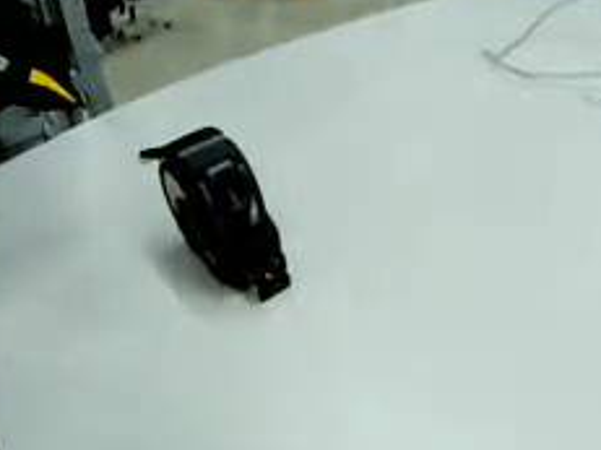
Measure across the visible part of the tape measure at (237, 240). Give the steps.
Actual size ≈ 11.3 cm
Edge pixels: (181, 135), (268, 298)
Size in pixels = √((268 - 181)² + (298 - 135)²) = 185 px
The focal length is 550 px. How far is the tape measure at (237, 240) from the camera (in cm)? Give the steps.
Distance = focal length · actual size / size in pixels = 550 · 11.3 / 185 = 33.6 cm
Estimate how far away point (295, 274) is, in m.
0.332
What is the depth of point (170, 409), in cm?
25.6
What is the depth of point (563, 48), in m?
0.626
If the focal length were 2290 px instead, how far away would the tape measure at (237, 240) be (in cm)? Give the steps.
Distance = focal length · actual size / size in pixels = 2290 · 11.3 / 185 = 139.9 cm
